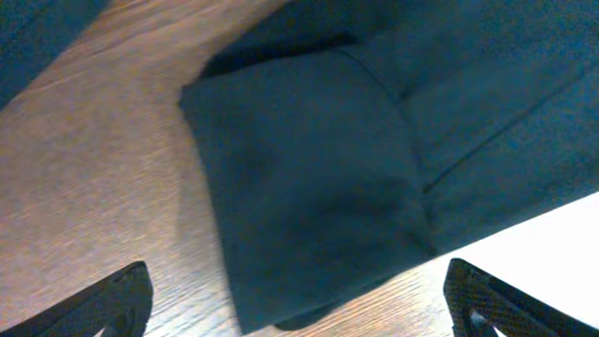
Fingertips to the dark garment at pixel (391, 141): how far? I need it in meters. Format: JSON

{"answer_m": 0.104}

